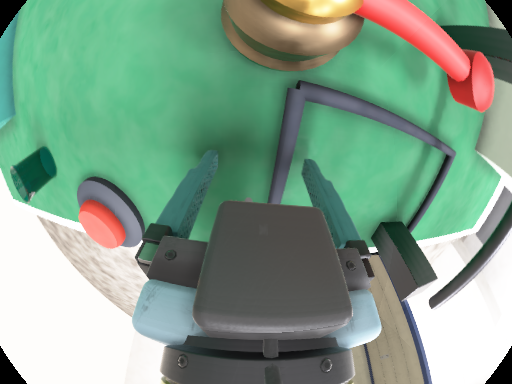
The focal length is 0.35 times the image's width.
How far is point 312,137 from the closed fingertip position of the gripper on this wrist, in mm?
60

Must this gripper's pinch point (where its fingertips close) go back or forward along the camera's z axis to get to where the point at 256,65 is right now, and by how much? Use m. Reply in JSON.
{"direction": "back", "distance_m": 0.034}

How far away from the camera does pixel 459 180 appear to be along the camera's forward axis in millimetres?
198

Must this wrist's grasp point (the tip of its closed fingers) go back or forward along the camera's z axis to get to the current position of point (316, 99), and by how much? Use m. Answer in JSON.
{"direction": "back", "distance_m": 0.031}

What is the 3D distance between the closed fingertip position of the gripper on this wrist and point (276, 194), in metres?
0.042

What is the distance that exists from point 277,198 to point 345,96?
12.5 centimetres

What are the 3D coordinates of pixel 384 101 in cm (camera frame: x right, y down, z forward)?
(14.0, -9.9, 14.3)

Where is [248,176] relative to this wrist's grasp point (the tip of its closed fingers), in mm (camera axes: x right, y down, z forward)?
(-13, 11, 31)

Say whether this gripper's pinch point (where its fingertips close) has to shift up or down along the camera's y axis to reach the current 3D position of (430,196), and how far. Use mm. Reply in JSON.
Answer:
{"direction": "down", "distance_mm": 36}

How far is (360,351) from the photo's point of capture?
478mm

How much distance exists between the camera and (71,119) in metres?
0.138

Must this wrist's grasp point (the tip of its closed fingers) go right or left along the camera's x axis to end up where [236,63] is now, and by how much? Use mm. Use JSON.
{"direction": "left", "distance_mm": 22}

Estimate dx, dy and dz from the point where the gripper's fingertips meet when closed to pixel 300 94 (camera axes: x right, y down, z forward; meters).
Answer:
(0.033, -0.053, -0.034)

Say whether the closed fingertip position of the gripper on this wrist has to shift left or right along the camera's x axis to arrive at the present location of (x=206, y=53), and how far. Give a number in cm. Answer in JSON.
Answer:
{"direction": "left", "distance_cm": 4.9}

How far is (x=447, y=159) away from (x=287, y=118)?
280mm

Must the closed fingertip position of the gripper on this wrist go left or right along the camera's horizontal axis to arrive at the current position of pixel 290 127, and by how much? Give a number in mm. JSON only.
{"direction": "right", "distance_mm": 26}

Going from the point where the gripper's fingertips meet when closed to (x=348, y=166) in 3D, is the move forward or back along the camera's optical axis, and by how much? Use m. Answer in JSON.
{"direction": "forward", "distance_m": 0.024}

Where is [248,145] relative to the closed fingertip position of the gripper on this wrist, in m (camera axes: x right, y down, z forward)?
(-0.012, -0.019, 0.011)

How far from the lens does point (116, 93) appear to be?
0.438 feet
